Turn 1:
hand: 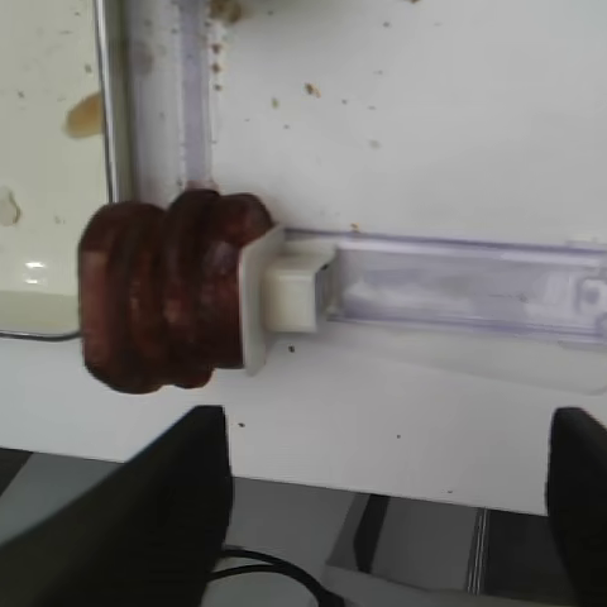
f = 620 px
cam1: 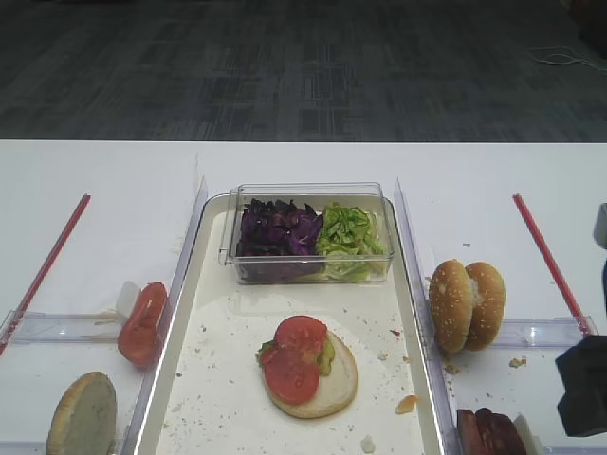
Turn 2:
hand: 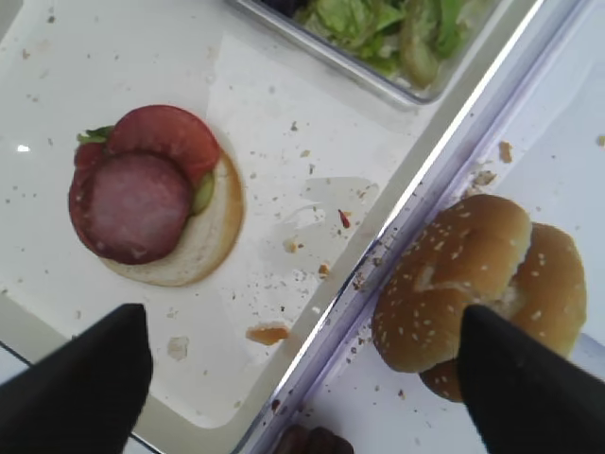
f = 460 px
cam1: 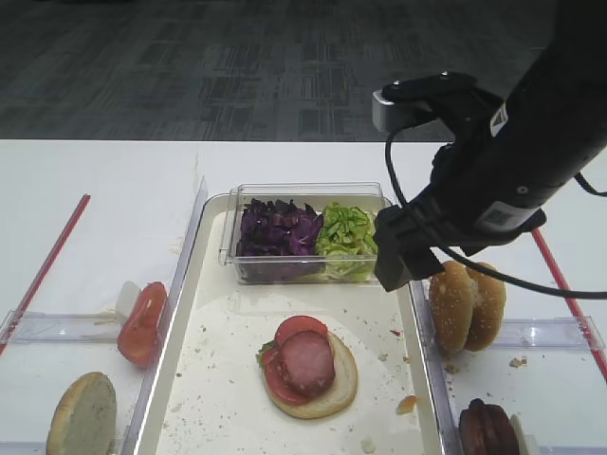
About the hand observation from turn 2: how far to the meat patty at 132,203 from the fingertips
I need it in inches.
5.7 inches.
